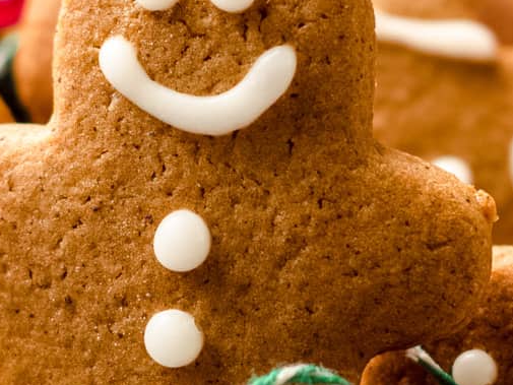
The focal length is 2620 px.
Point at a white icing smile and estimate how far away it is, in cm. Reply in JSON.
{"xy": [200, 107], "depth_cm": 26.7}
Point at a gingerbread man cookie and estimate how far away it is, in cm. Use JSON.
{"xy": [167, 259], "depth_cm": 26.9}
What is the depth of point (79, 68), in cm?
27.6
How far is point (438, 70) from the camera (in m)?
0.315
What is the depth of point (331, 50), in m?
0.267
